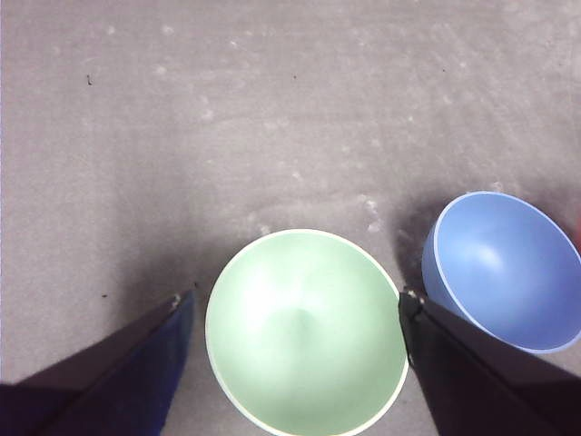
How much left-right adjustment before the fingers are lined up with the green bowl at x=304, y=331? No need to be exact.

Right by 6 mm

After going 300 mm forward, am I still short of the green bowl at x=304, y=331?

Nope

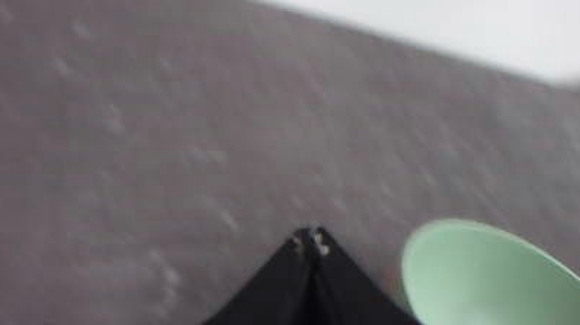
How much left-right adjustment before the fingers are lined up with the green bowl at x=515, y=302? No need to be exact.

Right by 133 mm

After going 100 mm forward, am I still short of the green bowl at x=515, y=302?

Yep

